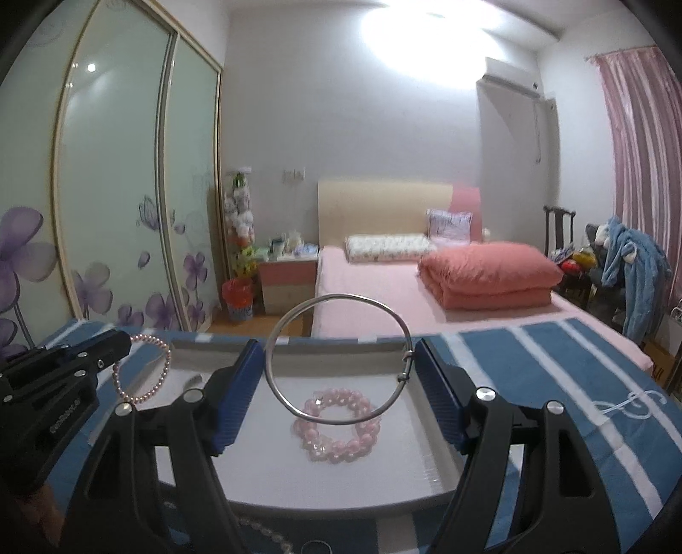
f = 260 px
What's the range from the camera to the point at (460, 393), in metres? 0.07 m
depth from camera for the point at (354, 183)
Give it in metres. 2.05 m
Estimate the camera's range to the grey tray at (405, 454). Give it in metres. 0.19 m
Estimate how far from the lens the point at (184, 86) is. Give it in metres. 1.21 m
